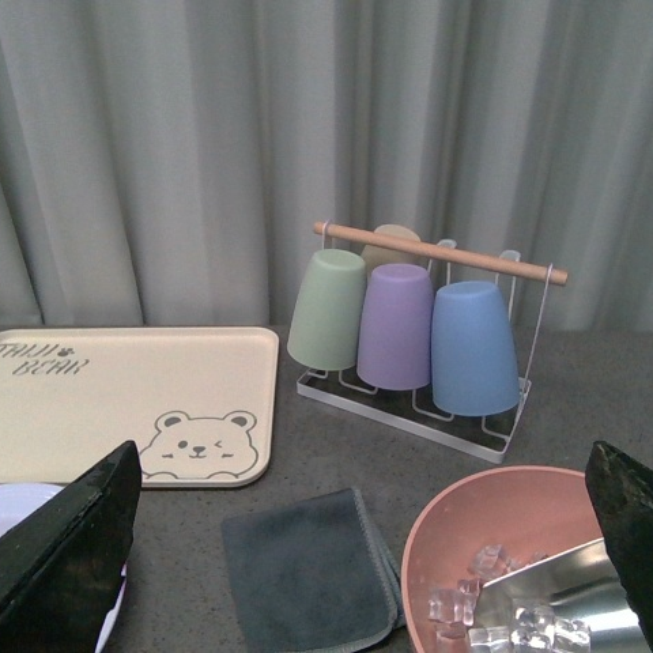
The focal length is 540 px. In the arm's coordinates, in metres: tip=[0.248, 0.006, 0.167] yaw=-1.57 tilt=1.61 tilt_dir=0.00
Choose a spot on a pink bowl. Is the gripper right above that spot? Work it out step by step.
Pink bowl: pixel (470, 523)
Going straight down, the gripper lands: below the picture
Gap right in the picture: about 0.100 m
Gap up in the picture: about 0.196 m
Picture right, in the arm's axes = (cos(yaw), sin(yaw)) = (cos(-1.57), sin(-1.57)) = (0.001, -1.000)
Picture up, in the arm's axes = (-sin(yaw), cos(yaw)) = (1.000, 0.001)
Move = gap right * picture right + gap up * picture up = 0.100 * (0.001, -1.000) + 0.196 * (1.000, 0.001) = (0.196, -0.100) m
Goal = tip + move = (0.248, 0.006) + (0.196, -0.100) = (0.444, -0.094) m
Distance to move = sqrt(0.196^2 + (-0.100)^2) = 0.220 m
Lined up (within 0.02 m)? 0.220 >= 0.02, so no
